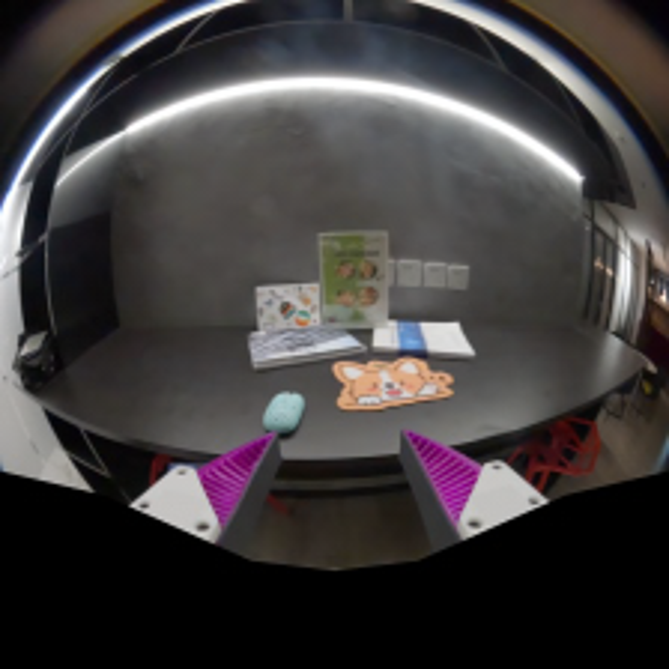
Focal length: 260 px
Given the orange patterned mouse mat and the upright green-and-white card, the farther one from the lens is the upright green-and-white card.
In reality, the upright green-and-white card is 0.21 m wide.
The dark table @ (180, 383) and the small pale teal mouse differ in depth, and the closer of them is the small pale teal mouse.
Based on the photo, the length of the upright green-and-white card is estimated at 0.31 m.
